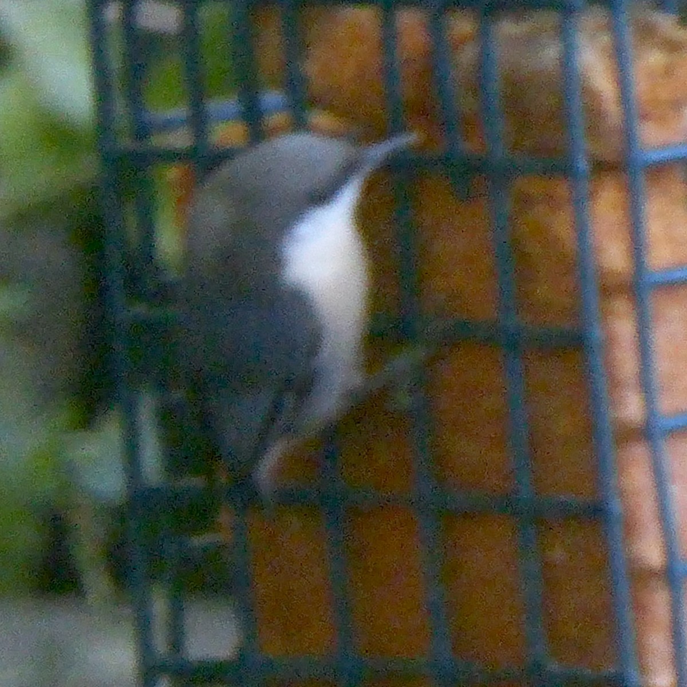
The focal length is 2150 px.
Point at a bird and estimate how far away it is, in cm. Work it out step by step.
Location: (278, 294)
Edge pixels: (245, 484), (303, 131)
Size in pixels = √((303 − 245)² + (484 − 131)²) = 358 px
True size ≈ 7.8 cm
Distance from the camera = focal length × true size / size in pixels = 2150 × 7.8 / 358 = 46.8 cm
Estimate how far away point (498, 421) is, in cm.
46.0
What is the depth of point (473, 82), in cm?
44.6
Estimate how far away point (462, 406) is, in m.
0.464
